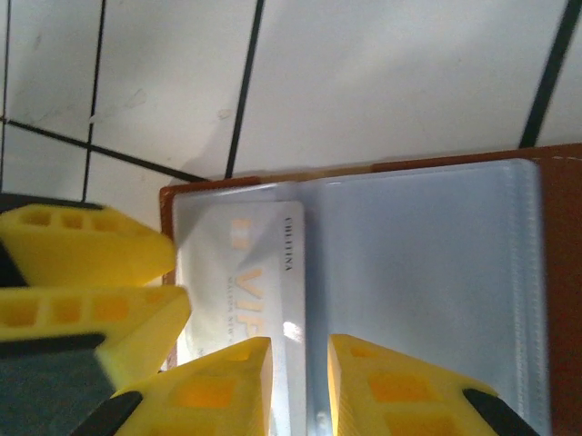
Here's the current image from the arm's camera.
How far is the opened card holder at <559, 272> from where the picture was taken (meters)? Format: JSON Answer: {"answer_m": 0.093}
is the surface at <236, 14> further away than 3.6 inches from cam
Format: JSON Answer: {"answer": true}
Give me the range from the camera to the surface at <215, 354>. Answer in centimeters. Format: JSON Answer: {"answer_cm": 7.8}
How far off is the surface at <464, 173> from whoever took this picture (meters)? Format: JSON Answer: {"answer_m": 0.103}
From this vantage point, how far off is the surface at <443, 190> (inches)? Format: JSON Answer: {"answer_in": 4.2}
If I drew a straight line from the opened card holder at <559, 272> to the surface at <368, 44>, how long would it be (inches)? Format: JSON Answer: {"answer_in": 3.5}
